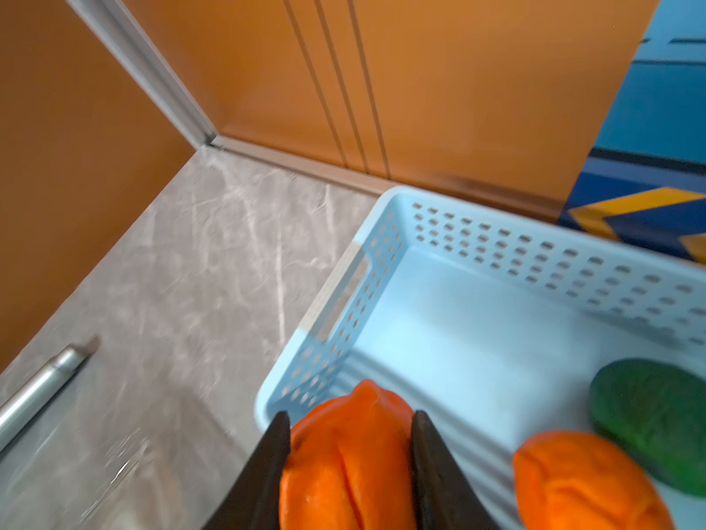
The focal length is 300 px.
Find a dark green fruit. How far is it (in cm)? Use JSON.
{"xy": [675, 427], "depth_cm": 16.2}
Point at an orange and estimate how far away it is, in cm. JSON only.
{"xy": [345, 463], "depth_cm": 7.8}
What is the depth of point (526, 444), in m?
0.188
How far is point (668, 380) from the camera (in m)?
0.171
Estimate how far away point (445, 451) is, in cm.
7.5
